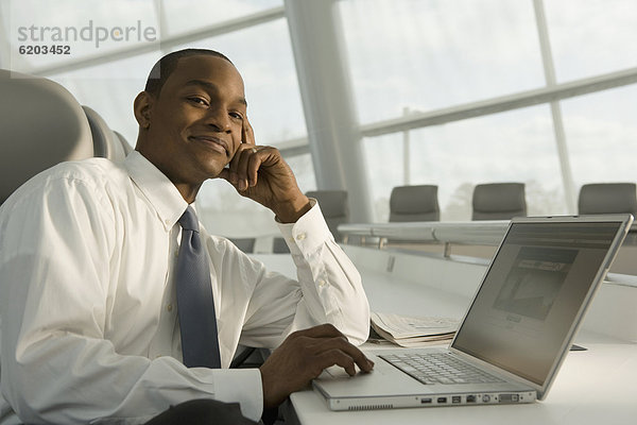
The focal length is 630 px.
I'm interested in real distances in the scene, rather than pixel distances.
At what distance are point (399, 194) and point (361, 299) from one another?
18.1 ft

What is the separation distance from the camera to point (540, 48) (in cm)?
794

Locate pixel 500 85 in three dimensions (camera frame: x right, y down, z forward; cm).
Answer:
(239, -166, 821)

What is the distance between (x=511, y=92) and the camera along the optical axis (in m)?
8.14

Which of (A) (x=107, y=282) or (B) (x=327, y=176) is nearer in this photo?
(A) (x=107, y=282)

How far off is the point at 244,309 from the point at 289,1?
815 cm

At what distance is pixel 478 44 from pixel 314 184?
3.04 meters

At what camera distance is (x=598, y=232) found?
946mm

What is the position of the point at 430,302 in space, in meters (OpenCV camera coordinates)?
(0.37, 0.30, 2.09)

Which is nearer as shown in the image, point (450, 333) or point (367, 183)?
point (450, 333)

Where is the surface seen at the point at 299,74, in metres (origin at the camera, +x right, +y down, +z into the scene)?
(-0.27, -2.01, 9.14)

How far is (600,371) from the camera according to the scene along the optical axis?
1.11 meters

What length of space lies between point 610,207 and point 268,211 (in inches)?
210

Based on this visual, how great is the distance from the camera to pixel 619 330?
4.63 ft

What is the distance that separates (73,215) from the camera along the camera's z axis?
1.06 m

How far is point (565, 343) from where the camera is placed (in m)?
0.85

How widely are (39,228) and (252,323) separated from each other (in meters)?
0.67

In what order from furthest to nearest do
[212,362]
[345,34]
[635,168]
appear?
[345,34] > [635,168] > [212,362]

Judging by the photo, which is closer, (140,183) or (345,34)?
(140,183)

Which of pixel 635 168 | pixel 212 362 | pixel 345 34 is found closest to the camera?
pixel 212 362

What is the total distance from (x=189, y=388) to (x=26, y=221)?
0.39 metres

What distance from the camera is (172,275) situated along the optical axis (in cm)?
129

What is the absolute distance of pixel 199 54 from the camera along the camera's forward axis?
4.59ft
